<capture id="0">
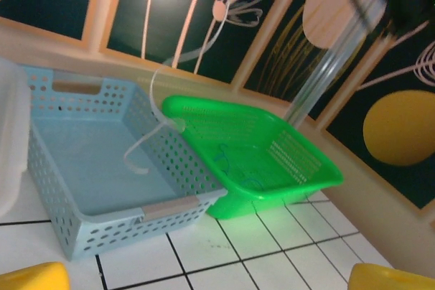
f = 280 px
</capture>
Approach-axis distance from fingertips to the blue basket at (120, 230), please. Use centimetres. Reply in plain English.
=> That'd be 17.8cm.
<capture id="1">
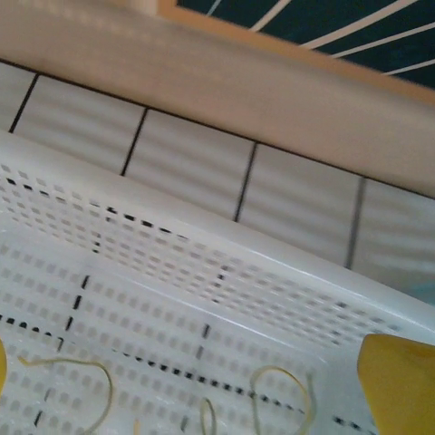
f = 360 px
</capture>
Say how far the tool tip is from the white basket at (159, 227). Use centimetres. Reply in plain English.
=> The white basket at (159, 227) is 10.5cm away.
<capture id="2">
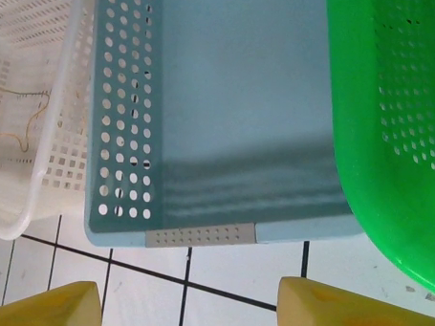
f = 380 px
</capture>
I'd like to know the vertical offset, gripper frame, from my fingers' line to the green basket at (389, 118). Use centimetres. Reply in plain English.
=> That's 1.3cm up, gripper frame.
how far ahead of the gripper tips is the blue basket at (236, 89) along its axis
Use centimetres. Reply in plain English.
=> 24.5cm more.
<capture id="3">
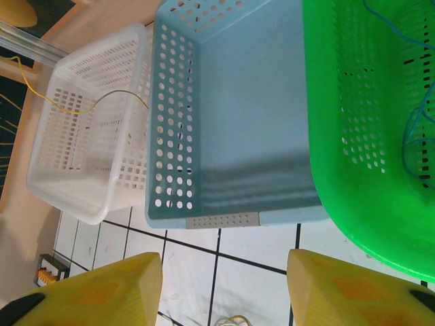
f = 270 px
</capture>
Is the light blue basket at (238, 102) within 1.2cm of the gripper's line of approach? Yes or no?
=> no
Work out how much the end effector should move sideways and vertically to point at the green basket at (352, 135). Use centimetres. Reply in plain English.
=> 9.0cm right and 0.9cm up to line up with the green basket at (352, 135).
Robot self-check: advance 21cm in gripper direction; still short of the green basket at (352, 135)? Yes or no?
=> no
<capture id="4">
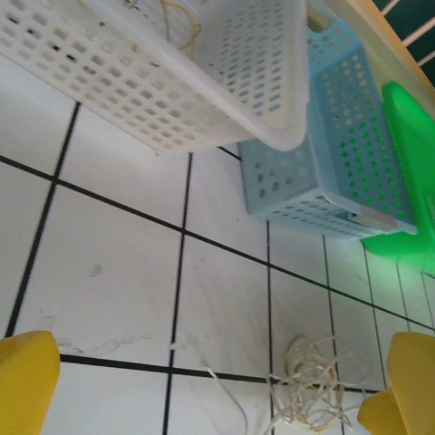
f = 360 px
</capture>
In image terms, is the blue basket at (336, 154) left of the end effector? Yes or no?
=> no
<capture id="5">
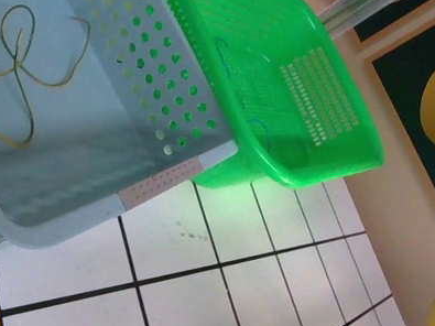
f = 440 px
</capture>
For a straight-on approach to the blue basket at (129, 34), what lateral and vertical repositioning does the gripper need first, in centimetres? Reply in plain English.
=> The move is 6.5cm left and 0.4cm up.
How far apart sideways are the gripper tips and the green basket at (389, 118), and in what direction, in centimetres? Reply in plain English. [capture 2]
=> Roughly 9.4cm right.
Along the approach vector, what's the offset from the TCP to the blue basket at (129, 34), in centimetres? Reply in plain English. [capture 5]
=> The blue basket at (129, 34): 29.8cm.
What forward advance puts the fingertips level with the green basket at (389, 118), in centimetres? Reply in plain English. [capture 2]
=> Roughly 9.5cm ahead of the tips.
